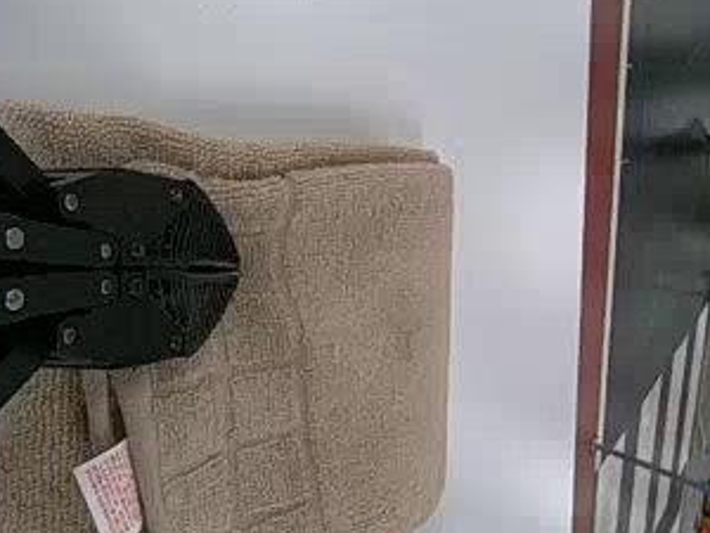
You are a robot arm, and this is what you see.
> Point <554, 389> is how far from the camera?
The camera is 433 mm from point <554, 389>.
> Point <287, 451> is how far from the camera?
The camera is 216 mm from point <287, 451>.
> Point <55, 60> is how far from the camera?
The camera is 153 mm from point <55, 60>.
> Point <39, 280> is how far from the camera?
The camera is 122 mm from point <39, 280>.
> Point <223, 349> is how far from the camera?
The camera is 197 mm from point <223, 349>.
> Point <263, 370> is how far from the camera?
The camera is 206 mm from point <263, 370>.
